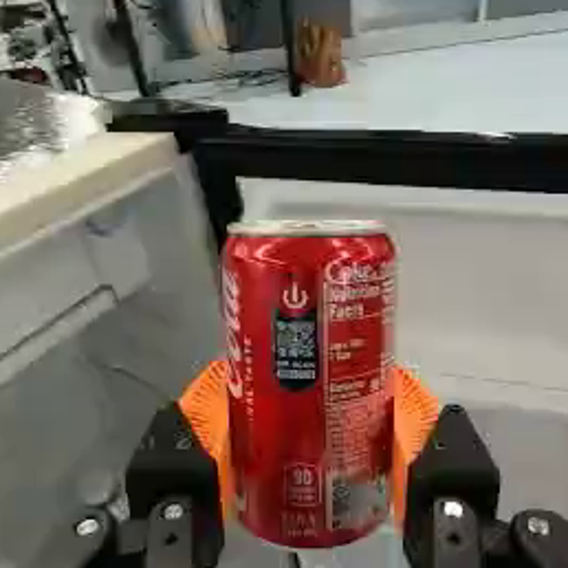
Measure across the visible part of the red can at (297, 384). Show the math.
Real size ≈ 5.2 cm
Endpoints: (230, 384), (392, 384)
Apparent size = 392 - 230 = 162 px
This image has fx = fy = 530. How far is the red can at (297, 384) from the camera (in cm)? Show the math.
Depth = focal length · real size / apparent size = 530 · 5.2 / 162 = 17.0 cm
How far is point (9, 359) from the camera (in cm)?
40.1
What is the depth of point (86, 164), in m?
0.364
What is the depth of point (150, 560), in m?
0.115
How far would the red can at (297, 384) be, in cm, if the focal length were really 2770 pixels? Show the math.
Depth = focal length · real size / apparent size = 2770 · 5.2 / 162 = 88.9 cm
